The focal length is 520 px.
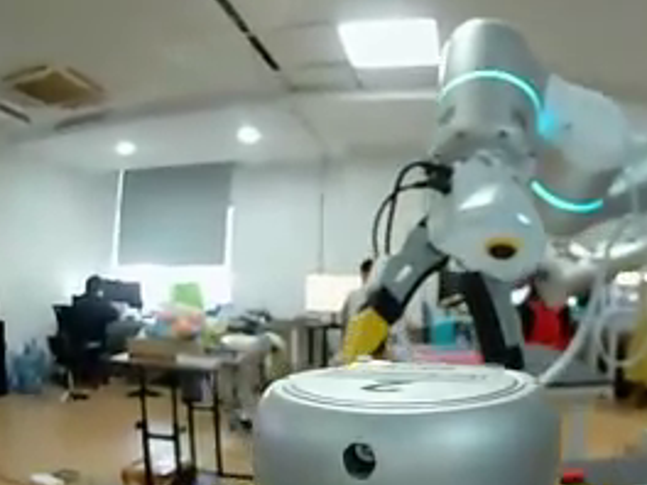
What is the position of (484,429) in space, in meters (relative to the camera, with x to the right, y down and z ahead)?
(0.023, 0.027, 0.069)

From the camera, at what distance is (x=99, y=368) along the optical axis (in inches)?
196.53

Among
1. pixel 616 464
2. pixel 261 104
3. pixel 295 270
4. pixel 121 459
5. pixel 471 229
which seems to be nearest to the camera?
pixel 471 229

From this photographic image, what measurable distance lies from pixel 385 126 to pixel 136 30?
237.6cm

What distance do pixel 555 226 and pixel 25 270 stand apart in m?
5.485

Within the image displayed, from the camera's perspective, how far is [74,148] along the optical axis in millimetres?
4931

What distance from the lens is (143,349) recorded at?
205.7cm

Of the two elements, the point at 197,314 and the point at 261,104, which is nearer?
the point at 197,314

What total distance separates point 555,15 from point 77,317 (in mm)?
5061

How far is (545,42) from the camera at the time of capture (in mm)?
3008

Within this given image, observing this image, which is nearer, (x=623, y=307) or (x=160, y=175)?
(x=623, y=307)

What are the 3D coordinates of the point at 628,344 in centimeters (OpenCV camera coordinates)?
(288.3, 96.7, 427.0)

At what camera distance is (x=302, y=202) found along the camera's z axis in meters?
5.361

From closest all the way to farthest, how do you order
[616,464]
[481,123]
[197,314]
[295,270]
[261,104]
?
[481,123]
[616,464]
[197,314]
[261,104]
[295,270]

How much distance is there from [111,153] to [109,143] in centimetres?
32.8

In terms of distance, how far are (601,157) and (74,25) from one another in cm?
335.9

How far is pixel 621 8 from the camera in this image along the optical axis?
2.420m

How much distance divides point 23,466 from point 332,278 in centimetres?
320.1

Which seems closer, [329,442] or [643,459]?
[329,442]

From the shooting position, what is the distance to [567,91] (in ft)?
1.549

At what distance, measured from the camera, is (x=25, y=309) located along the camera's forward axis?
4.778 m

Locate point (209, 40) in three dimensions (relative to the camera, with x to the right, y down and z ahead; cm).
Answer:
(-79.9, -133.9, 324.0)

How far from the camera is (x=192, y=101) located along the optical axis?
4255 mm
